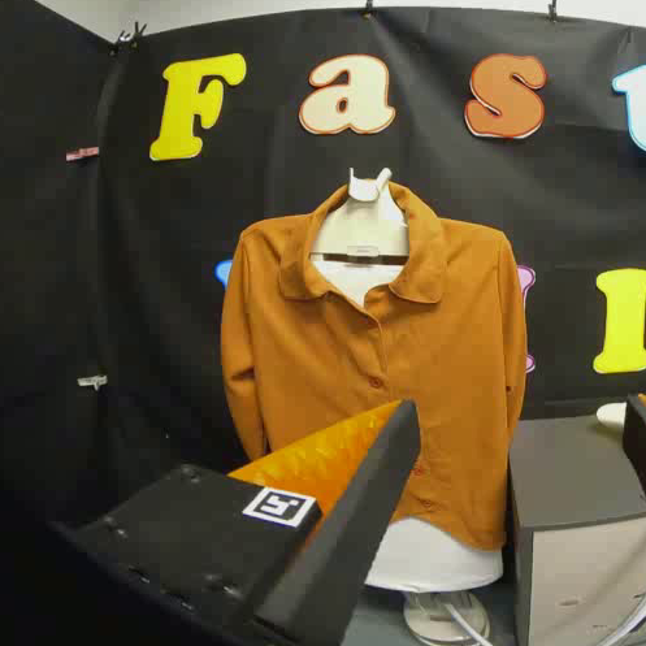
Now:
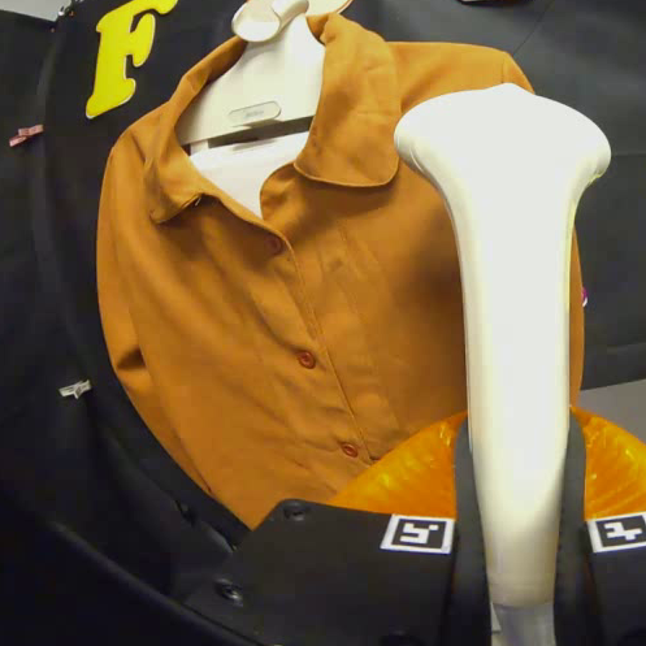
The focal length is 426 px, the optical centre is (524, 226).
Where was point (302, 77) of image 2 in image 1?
[389, 231]
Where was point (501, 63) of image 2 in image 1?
[498, 239]
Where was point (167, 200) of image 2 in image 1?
[304, 290]
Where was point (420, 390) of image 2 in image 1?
[436, 406]
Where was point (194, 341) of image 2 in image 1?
[301, 368]
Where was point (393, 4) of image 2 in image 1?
[422, 127]
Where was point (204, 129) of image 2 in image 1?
[322, 246]
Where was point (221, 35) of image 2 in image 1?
[282, 123]
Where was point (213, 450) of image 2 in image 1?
[291, 435]
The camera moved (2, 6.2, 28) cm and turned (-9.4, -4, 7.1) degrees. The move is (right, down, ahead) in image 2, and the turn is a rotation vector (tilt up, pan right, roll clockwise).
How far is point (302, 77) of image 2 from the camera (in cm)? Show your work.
Same point in image 1: (389, 231)
Lens distortion: too large to triangulate
Depth by eye ≈ 26.3 cm
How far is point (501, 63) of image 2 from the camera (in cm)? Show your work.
Same point in image 1: (498, 239)
Lens distortion: too large to triangulate
Depth by eye ≈ 28.3 cm
